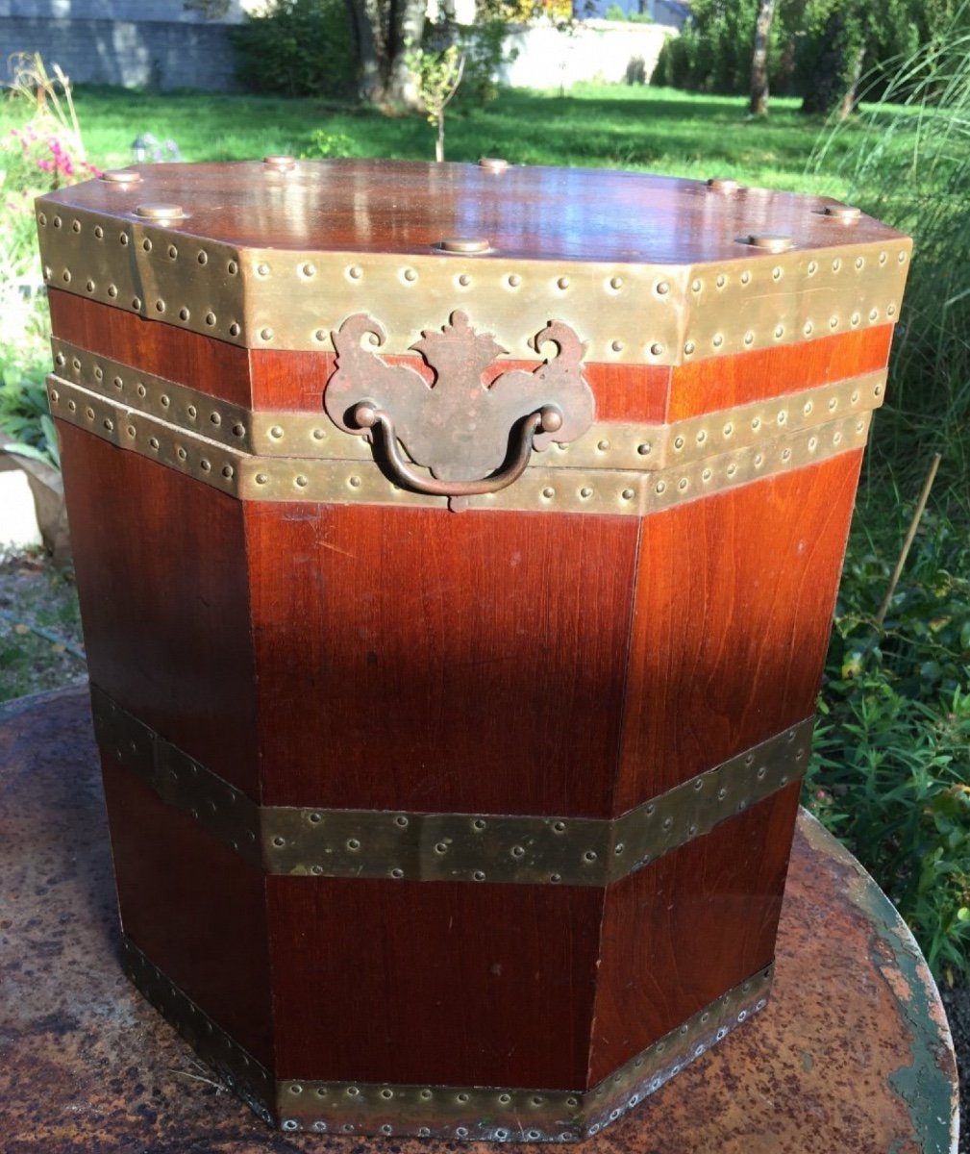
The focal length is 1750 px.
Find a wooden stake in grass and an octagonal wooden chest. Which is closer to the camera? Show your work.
Wooden stake in grass: at (907, 540), depth ~ 142.9 cm
Octagonal wooden chest: at (460, 607), depth ~ 82.3 cm
Depths: 82.3 < 142.9
Closer to the camera: octagonal wooden chest
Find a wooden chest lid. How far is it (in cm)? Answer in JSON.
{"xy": [473, 255], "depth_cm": 77.1}
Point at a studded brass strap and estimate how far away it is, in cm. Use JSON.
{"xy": [449, 831], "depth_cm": 86.7}
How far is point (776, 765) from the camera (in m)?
0.954
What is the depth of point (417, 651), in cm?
83.1
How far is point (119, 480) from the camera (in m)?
0.875
